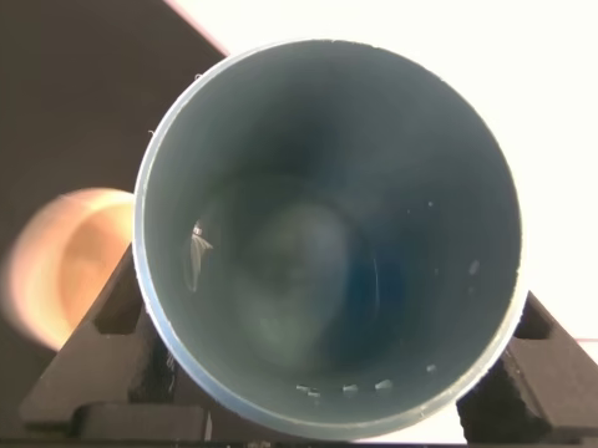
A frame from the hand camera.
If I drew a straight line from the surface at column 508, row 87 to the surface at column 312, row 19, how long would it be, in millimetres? Roughly 192 millimetres in a straight line.
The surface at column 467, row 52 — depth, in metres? 0.382 metres.
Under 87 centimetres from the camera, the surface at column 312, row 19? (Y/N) Y
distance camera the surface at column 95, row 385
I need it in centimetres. Roughly 6.6 centimetres.
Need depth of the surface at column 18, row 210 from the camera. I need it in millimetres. 243 millimetres or so.
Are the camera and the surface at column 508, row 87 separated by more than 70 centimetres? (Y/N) N
